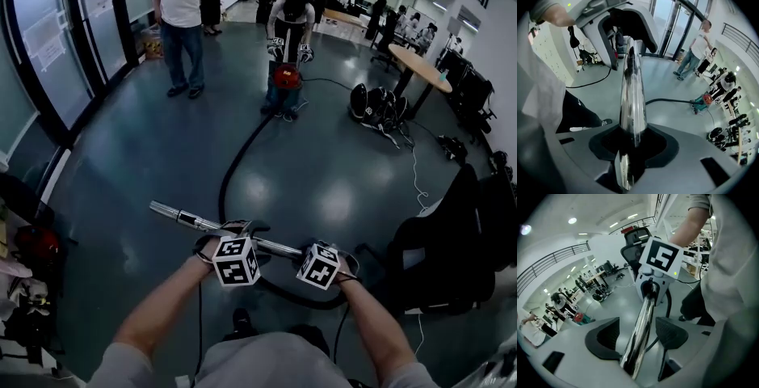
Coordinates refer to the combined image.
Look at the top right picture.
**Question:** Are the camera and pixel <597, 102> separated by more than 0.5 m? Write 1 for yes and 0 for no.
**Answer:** 1

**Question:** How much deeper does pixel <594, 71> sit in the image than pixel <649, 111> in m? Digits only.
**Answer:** 0.299

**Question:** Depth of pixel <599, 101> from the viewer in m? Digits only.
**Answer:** 0.962

